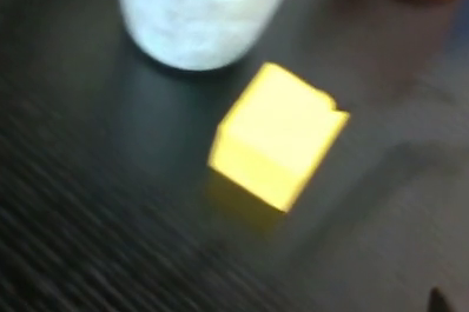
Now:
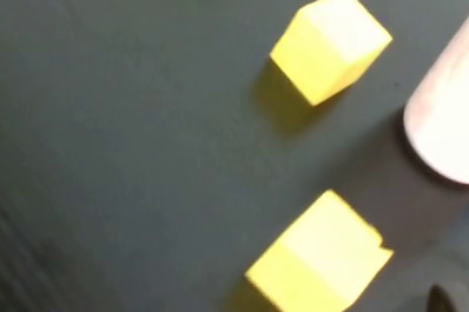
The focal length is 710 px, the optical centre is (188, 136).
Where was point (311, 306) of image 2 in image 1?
[272, 186]
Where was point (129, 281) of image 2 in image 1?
[90, 199]
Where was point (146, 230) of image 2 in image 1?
[101, 144]
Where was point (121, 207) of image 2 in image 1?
[72, 128]
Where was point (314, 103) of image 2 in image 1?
out of view
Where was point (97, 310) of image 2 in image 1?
[62, 232]
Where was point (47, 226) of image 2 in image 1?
[0, 164]
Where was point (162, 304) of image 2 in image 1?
[127, 213]
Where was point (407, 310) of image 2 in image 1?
[387, 161]
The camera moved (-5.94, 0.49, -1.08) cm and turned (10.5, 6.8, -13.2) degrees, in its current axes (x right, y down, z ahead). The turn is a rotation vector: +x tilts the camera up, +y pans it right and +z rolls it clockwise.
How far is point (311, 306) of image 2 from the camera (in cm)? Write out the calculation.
Same point in image 1: (272, 186)
Lens distortion: small
Corrected for the turn = (272, 186) rotated by (-10.5, -6.8, 13.2) degrees = (160, 327)
Parallax in x = 160 - 311 = -151 px
Pixels from centre = 160 - 188 = -28 px
Depth = (focal length · move right - pixels from centre · move ahead) / parallax = (710 · (-5.94) - (-28) · (-1.08)) / (-151) = (-4217.4 - 30.24) / (-151) = -4247.64 / (-151) = 28.1 cm
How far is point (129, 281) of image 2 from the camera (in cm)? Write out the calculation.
Same point in image 1: (90, 199)
Lens distortion: small
Corrected for the turn = (90, 199) rotated by (-10.5, -6.8, 13.2) degrees = (-30, 300)
Parallax in x = -30 - 129 = -159 px
Pixels from centre = -30 - 188 = -218 px
Depth = (focal length · move right - pixels from centre · move ahead) / parallax = (710 · (-5.94) - (-218) · (-1.08)) / (-159) = (-4217.4 - 235.44) / (-159) = -4452.84 / (-159) = 28.0 cm
